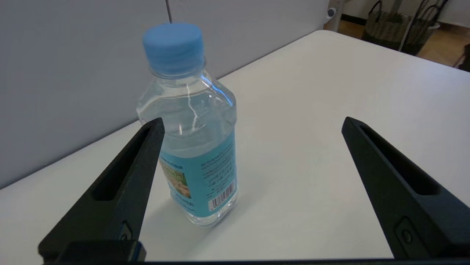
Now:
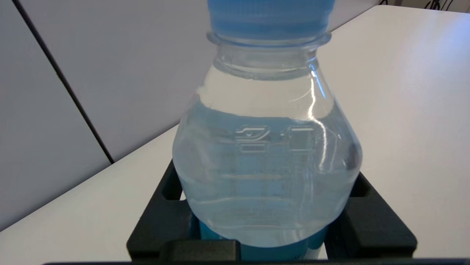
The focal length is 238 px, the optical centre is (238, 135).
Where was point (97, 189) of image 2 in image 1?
out of view
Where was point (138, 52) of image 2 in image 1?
out of view
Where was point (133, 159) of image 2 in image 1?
out of view
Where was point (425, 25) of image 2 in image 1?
[356, 65]
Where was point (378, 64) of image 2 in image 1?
[258, 129]
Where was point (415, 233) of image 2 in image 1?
out of view
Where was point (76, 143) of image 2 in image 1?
out of view
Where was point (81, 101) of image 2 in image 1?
out of view
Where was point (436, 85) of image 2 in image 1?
[301, 180]
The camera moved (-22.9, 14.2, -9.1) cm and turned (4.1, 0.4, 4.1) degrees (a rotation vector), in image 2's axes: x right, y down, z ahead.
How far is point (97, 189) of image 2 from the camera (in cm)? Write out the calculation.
Same point in image 1: out of view, so can't triangulate
Depth by eye ≈ 24.8 cm
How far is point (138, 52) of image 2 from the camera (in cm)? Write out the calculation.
Same point in image 1: out of view, so can't triangulate
Depth by eye ≈ 24.4 cm
